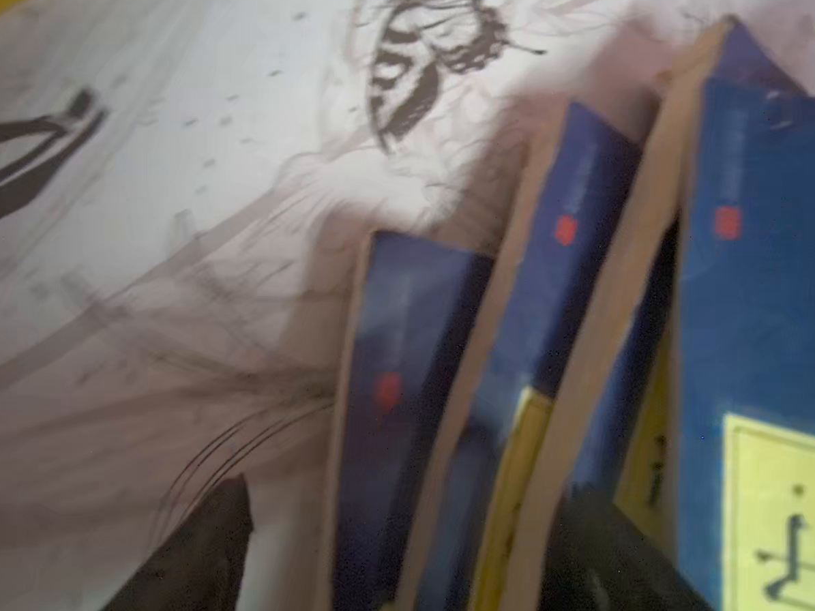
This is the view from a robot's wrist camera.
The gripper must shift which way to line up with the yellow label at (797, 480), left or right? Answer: right
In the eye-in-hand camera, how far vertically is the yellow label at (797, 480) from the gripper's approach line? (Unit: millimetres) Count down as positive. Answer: -9
